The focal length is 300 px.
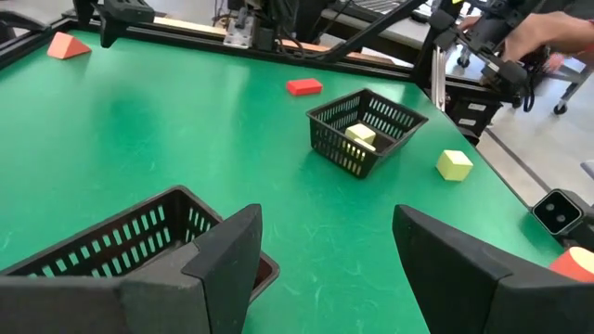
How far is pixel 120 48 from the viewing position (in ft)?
1.76

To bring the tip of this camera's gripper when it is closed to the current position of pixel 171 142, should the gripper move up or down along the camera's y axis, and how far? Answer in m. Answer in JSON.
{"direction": "up", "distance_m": 0.053}

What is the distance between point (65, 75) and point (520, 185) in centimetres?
237.1

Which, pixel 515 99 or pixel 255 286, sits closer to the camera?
pixel 255 286

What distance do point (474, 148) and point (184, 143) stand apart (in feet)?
1.51

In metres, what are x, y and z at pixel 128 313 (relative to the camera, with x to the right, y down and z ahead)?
(-0.022, 0.018, 0.038)

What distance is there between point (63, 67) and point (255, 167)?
352mm

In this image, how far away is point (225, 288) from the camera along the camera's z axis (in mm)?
72

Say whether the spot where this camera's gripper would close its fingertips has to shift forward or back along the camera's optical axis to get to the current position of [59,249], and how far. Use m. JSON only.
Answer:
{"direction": "forward", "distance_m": 0.073}

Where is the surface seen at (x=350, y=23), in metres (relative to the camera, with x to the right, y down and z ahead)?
(0.137, -0.394, 0.804)

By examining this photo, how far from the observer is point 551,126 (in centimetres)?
285.1

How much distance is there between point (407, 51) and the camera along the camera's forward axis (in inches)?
30.69

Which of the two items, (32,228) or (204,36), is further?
(204,36)

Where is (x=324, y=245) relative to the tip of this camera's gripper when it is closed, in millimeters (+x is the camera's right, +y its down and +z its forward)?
(14, 55, 185)

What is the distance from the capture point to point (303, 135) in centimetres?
43.6

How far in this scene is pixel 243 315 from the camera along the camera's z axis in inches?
3.40

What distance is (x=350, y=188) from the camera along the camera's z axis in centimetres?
36.6

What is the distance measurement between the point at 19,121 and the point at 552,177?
2.77m

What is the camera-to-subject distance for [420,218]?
9.1 cm

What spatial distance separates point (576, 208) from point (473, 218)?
0.11 m

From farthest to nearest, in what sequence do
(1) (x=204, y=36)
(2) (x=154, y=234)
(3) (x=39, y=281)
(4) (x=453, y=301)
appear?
(1) (x=204, y=36), (2) (x=154, y=234), (4) (x=453, y=301), (3) (x=39, y=281)

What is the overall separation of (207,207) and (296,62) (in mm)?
486

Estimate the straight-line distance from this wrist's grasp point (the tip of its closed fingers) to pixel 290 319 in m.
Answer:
0.16

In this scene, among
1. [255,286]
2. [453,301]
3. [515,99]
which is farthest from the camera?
[515,99]

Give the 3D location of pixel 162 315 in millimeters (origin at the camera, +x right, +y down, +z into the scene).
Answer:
(-21, 23, 46)

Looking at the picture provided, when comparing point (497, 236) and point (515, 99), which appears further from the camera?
point (515, 99)

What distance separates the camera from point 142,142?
0.36 meters
